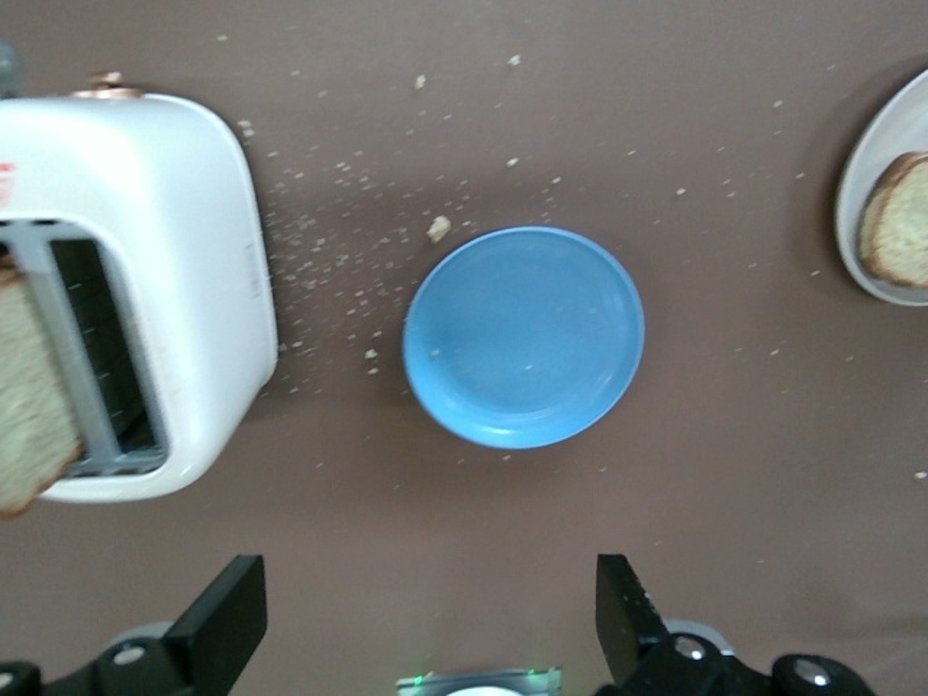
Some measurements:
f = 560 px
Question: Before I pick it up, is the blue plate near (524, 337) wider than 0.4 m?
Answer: No

